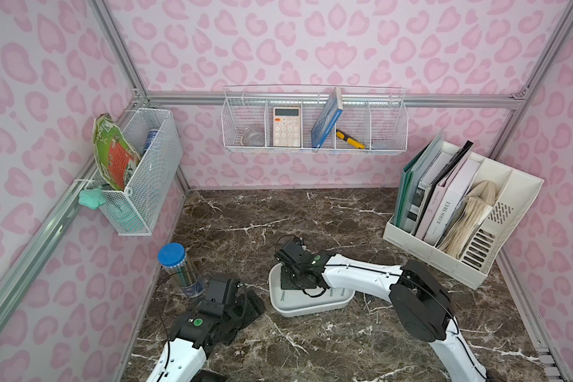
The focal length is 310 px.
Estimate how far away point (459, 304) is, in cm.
92.1
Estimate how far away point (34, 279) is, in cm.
57.3
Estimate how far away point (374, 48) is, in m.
0.878
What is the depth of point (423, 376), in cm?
79.8
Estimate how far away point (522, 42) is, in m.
0.863
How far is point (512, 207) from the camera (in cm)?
98.2
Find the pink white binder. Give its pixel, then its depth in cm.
(447, 195), 87.1 cm
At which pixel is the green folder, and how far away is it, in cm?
(410, 170), 82.7 cm
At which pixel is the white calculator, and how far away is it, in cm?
(287, 120), 96.9 cm
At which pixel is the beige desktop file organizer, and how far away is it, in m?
(457, 210), 0.889 m
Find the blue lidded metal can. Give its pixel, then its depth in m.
(173, 258), 0.784 m
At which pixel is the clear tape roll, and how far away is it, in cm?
(250, 138), 95.7 cm
